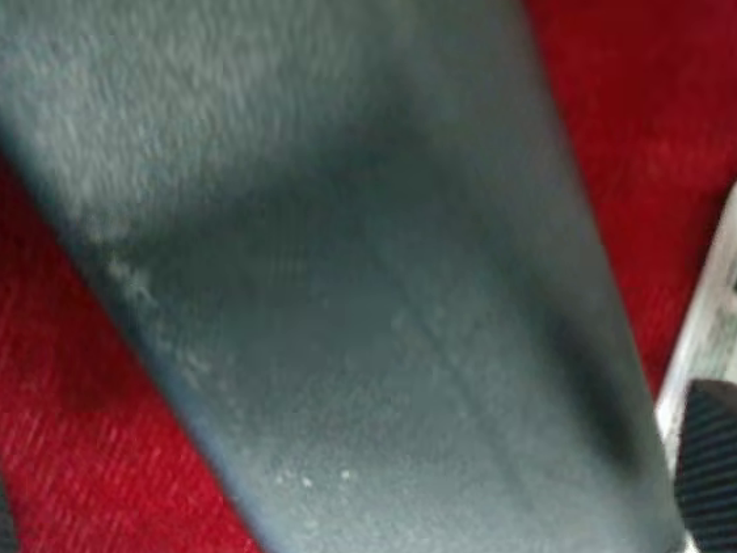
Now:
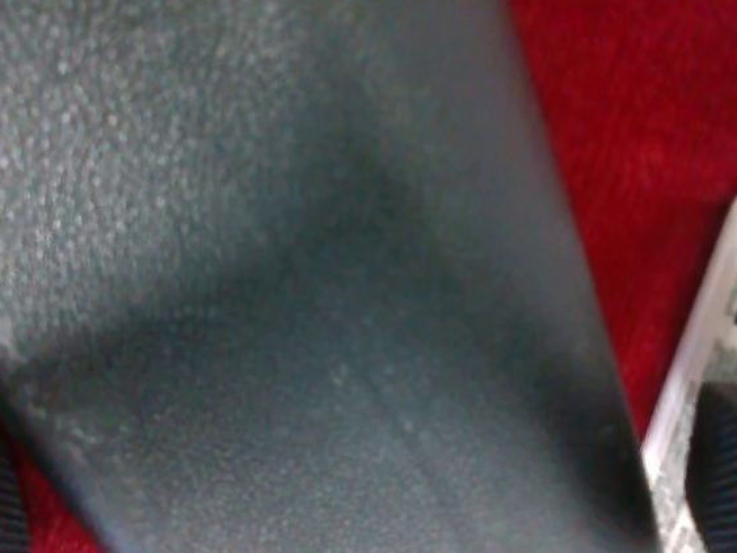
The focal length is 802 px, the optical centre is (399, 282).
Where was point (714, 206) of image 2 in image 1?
[715, 191]
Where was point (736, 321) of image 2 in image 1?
[735, 289]
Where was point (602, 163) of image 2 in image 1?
[615, 156]
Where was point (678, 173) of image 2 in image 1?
[682, 163]
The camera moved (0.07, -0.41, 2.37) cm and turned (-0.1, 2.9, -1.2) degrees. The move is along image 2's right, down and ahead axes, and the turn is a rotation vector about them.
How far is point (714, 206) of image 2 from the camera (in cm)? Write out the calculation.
In image 1: (715, 191)
Lens distortion: small
With the camera's turn undone = (715, 191) rotated by (0.1, -2.9, 1.2) degrees = (671, 197)
Parallax in x = 671 - 714 = -43 px
Pixels from centre = 671 - 399 = 272 px
Depth = (focal length * move right - pixels from centre * move ahead) / parallax = (802 * 0.07 - 272 * 2.37) / (-43) = (56.14 - 644.64) / (-43) = -588.5 / (-43) = 13.7 cm
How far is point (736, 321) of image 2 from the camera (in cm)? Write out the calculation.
In image 1: (735, 289)
Lens distortion: small
With the camera's turn undone = (735, 289) rotated by (0.1, -2.9, 1.2) degrees = (688, 294)
Parallax in x = 688 - 736 = -48 px
Pixels from centre = 688 - 399 = 289 px
Depth = (focal length * move right - pixels from centre * move ahead) / parallax = (802 * 0.07 - 289 * 2.37) / (-48) = (56.14 - 684.93) / (-48) = -628.79 / (-48) = 13.1 cm
